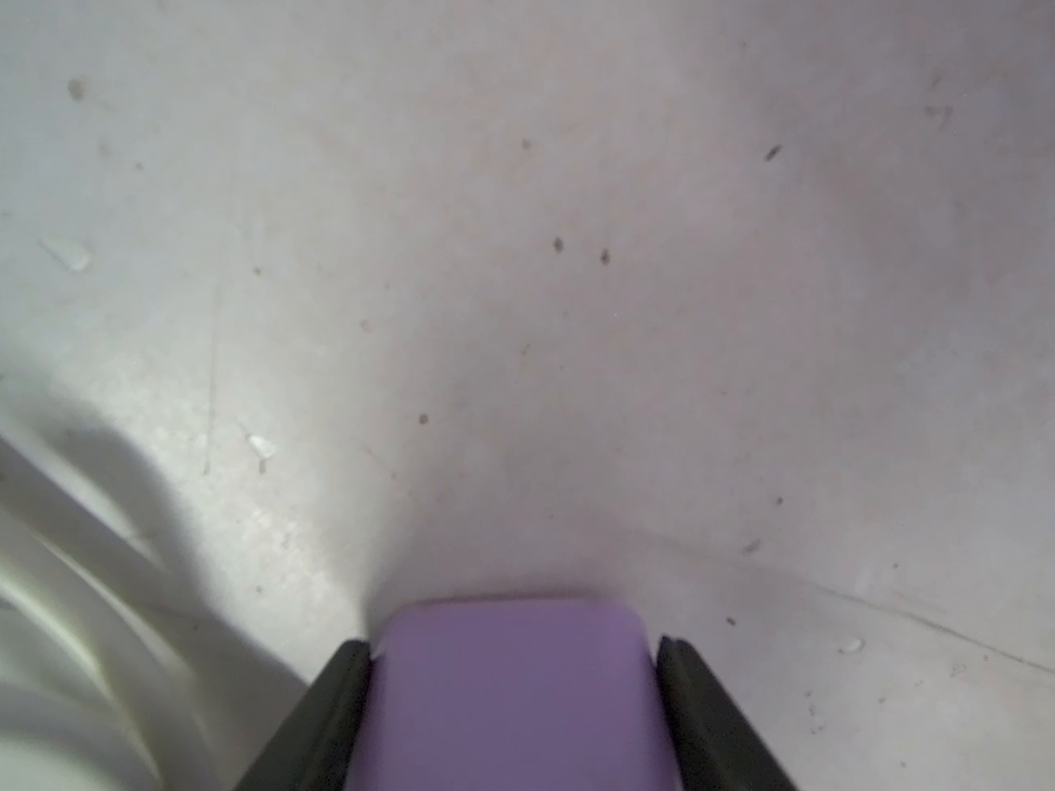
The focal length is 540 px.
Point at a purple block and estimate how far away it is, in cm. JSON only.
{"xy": [512, 749], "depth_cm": 7.4}
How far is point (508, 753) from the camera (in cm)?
7.4
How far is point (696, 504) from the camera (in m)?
0.099
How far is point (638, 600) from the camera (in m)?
0.105
